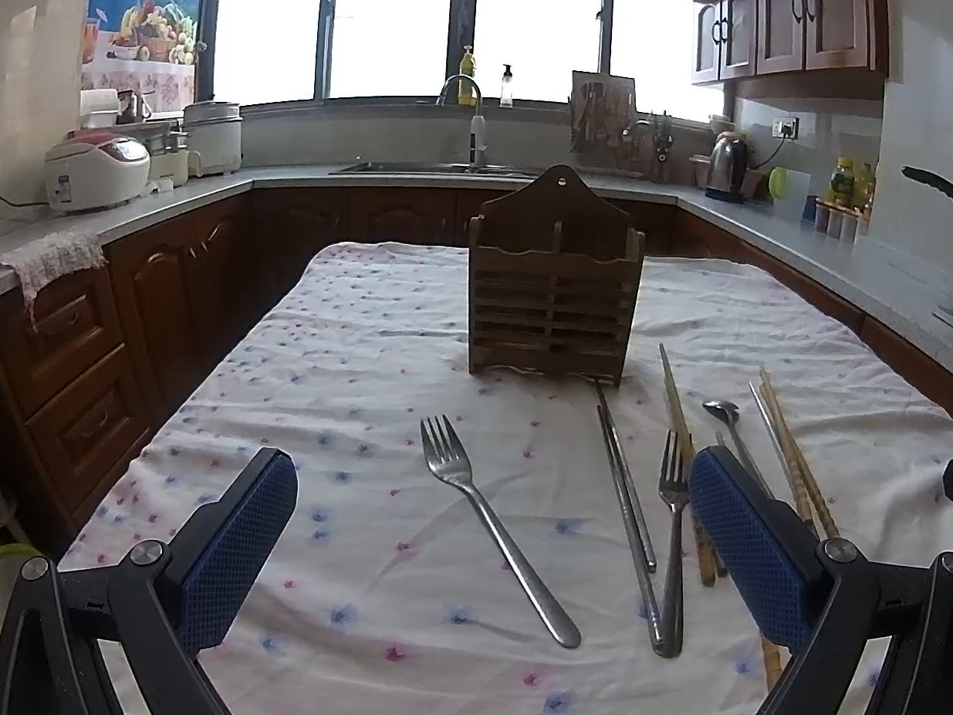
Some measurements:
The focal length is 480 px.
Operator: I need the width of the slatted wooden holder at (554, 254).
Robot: about 14.2 centimetres
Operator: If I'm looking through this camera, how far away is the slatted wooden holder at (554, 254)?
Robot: about 38.0 centimetres
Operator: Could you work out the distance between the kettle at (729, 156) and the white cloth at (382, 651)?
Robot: about 165.7 centimetres
